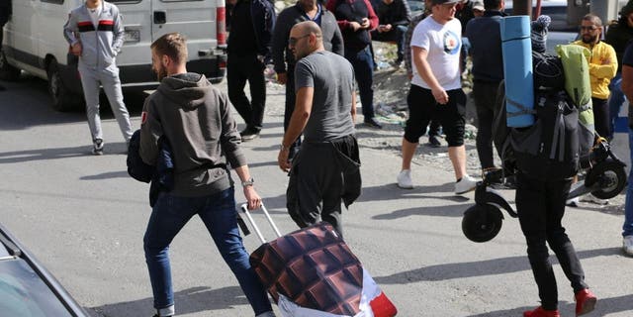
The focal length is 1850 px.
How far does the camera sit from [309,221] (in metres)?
11.0

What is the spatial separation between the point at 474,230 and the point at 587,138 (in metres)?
1.12

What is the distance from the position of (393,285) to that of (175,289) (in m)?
1.41

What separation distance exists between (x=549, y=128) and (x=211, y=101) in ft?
5.98

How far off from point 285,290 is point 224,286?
118 inches

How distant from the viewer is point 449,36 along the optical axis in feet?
50.6

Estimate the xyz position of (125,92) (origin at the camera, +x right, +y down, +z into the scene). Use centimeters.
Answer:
(-250, -86, 2415)

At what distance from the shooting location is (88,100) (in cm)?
1837

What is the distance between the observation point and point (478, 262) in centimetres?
1279

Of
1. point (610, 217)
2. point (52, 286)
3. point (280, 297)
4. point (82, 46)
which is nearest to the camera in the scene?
point (52, 286)

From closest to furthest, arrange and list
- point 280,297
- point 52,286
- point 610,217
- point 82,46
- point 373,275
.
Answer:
point 52,286
point 280,297
point 373,275
point 610,217
point 82,46

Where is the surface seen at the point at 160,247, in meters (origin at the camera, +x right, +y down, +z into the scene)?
(-0.85, 0.48, 10.12)

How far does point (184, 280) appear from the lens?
12.2 metres

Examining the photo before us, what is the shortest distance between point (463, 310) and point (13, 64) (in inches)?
579

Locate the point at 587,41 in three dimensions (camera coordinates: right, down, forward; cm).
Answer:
(229, -99, 1564)

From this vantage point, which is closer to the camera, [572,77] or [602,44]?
[572,77]

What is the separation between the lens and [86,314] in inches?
244

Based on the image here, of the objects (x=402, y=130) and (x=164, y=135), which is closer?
(x=164, y=135)

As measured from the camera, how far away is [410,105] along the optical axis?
1584cm

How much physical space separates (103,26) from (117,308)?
23.9 ft

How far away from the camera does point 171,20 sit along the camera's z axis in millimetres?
21363

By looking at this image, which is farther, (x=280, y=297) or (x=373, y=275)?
(x=373, y=275)

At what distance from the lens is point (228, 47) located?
64.4 feet
